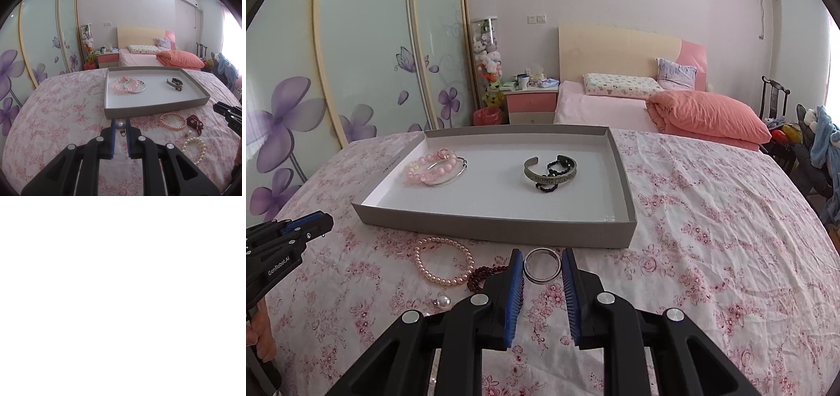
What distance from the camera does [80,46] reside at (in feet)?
5.944

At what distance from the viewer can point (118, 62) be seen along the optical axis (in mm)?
1888

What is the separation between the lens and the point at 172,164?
42mm

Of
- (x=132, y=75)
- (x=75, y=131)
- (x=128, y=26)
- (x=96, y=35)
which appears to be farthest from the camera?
(x=96, y=35)

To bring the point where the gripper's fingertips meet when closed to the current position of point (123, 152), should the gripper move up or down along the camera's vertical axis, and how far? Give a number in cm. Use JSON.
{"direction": "down", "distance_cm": 6.1}

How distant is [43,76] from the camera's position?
75.7cm

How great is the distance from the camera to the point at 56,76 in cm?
42.0

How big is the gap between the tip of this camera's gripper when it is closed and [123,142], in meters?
0.058

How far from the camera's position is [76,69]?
1.670 metres

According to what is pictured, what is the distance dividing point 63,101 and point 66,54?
142.5 centimetres

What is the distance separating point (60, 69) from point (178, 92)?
144.7cm

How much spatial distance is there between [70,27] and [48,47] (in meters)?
0.797

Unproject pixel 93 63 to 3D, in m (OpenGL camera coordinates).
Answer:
(-0.610, 0.767, -1.896)

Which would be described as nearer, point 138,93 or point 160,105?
point 160,105

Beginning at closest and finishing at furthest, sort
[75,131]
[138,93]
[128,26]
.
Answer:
[75,131], [138,93], [128,26]

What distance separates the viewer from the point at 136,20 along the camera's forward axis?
1556 millimetres

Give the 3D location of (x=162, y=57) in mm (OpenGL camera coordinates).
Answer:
(674, 678, -1299)

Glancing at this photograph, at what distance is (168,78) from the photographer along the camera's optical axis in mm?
329

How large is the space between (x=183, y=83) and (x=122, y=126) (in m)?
0.327

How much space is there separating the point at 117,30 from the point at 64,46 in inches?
46.84

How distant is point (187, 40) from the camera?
70.49 inches

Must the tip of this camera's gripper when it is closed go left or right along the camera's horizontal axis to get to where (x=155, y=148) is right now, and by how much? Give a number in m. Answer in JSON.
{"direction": "right", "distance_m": 0.027}

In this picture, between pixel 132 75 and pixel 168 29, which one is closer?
pixel 132 75

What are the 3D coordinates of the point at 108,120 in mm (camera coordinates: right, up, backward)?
(-27, -50, -201)

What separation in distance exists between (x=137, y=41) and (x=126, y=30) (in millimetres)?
380

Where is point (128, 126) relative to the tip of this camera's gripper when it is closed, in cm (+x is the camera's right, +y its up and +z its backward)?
(0.8, 0.4, 3.1)

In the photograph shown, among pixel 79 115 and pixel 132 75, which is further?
pixel 132 75
